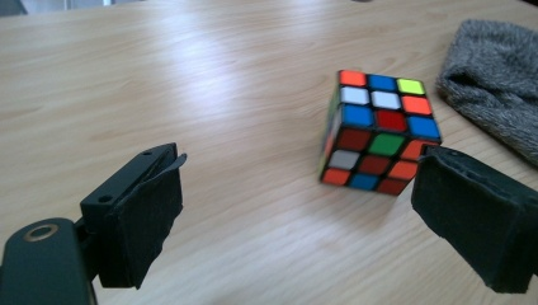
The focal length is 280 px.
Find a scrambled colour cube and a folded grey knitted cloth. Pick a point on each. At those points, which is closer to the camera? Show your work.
Scrambled colour cube: pixel (380, 134), depth ≈ 15.0 cm
Folded grey knitted cloth: pixel (495, 81), depth ≈ 25.1 cm
Compare the depths: 15.0 < 25.1
Closer to the camera: scrambled colour cube
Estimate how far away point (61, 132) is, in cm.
21.0
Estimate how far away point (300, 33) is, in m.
0.333
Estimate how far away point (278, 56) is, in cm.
29.6
